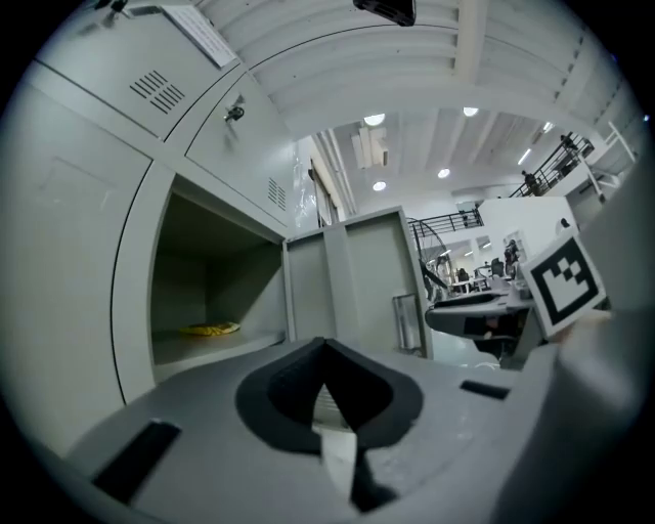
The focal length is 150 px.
1. Find the depth of the surface at x=393, y=183. Report lengths in m. Round it.
5.10
2. depth of the locker shelf seen at x=220, y=349
Report lengths in m. Round it.
0.19
3. Please verify whether the lens is less than 2 metres from the surface at x=383, y=127. Return a boolean.
false
4. Which is at less depth: the surface at x=274, y=192 or the surface at x=216, y=343?
surface at x=216, y=343
